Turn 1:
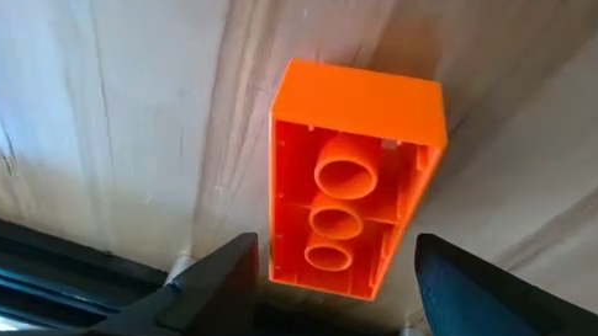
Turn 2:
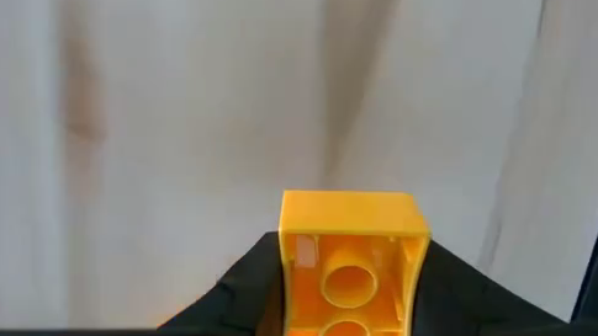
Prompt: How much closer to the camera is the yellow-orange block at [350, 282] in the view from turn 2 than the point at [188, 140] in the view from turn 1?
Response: 2.6 cm

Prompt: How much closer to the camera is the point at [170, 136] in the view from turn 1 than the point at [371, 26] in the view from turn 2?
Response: 3.2 cm

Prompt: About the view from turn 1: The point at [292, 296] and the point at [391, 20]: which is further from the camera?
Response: the point at [292, 296]

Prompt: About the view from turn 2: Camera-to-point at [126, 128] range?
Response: 15.5 cm

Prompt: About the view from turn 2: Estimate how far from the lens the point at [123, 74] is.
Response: 15.1 cm

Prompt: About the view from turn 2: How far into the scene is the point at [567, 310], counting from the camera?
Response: 17.8 cm

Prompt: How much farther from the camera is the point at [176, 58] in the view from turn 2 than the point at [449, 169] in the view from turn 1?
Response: 4.4 cm

